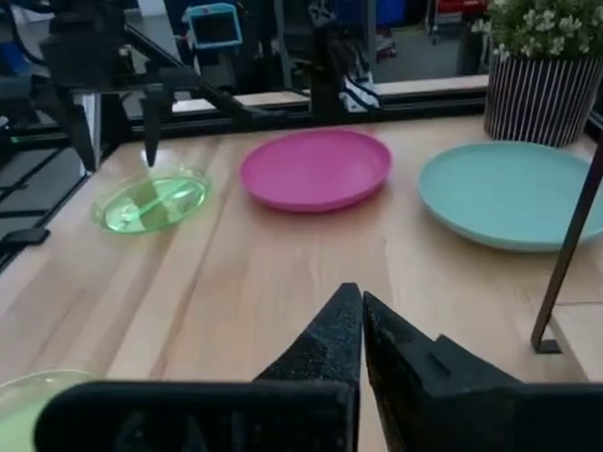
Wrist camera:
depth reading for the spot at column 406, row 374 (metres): 0.065
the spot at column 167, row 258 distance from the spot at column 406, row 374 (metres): 0.407
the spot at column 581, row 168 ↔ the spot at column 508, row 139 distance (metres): 0.125
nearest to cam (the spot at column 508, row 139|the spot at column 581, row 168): spot at column 581, row 168
